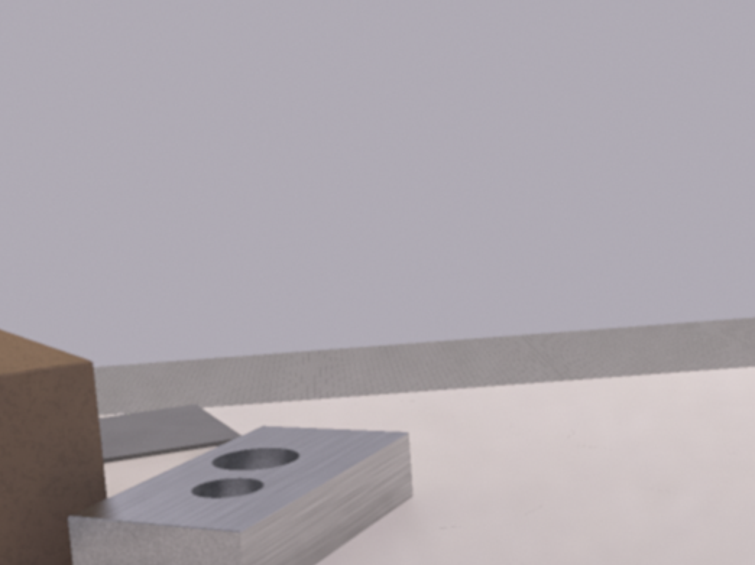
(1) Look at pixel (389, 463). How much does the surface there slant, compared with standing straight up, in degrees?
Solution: 0°
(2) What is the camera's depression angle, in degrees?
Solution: 7°
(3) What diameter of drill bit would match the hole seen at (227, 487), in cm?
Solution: 2.5 cm
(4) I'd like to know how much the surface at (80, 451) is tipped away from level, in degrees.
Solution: 90°
